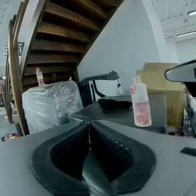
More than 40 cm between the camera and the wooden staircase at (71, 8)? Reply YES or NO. YES
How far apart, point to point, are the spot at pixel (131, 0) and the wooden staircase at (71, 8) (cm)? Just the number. 112.1
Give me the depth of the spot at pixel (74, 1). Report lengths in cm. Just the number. 86.5
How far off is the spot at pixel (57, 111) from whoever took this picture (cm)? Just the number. 95.0
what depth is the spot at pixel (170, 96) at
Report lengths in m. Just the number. 0.935
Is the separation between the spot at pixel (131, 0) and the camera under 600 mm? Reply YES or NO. NO
